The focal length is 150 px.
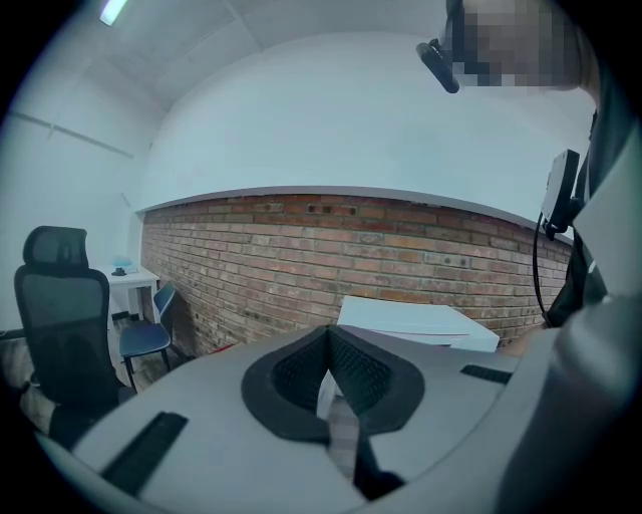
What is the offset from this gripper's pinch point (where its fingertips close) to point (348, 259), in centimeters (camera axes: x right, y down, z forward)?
(10.7, -3.4, 55.4)

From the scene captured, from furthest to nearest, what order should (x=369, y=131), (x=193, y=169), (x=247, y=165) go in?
(x=193, y=169) > (x=247, y=165) > (x=369, y=131)

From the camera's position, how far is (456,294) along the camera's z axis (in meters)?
0.550

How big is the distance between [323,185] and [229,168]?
0.547 meters

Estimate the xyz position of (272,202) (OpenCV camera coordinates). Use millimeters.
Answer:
(-267, -281, 757)

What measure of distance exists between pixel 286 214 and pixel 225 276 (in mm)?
533

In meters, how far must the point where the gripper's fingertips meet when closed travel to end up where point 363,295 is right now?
0.576

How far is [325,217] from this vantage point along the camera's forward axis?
69.2 centimetres

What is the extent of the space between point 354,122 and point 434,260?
69.6cm

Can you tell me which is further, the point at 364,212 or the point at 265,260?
the point at 265,260

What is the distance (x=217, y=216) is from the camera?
85.1 centimetres

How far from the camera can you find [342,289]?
66.6 cm

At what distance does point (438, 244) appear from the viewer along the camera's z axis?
576mm

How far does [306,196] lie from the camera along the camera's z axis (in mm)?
715

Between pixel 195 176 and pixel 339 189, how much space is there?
93.7 cm

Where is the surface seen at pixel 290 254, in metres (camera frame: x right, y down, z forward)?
(-0.157, -0.003, 0.726)

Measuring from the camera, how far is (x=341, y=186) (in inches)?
21.26

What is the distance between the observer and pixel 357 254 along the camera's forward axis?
25.82 inches

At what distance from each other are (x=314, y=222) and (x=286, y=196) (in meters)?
0.213

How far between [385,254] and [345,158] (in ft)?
1.416

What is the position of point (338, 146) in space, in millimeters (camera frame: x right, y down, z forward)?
(65, -446, 539)

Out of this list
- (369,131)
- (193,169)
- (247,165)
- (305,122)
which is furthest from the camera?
(193,169)

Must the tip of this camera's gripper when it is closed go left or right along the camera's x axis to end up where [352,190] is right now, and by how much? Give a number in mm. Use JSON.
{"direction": "right", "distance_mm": 110}

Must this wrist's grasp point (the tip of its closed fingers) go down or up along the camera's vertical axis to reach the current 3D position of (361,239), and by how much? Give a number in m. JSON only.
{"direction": "up", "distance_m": 0.123}

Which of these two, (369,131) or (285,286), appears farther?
(285,286)

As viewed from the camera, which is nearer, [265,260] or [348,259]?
[348,259]

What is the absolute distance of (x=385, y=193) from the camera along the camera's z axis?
0.544 m
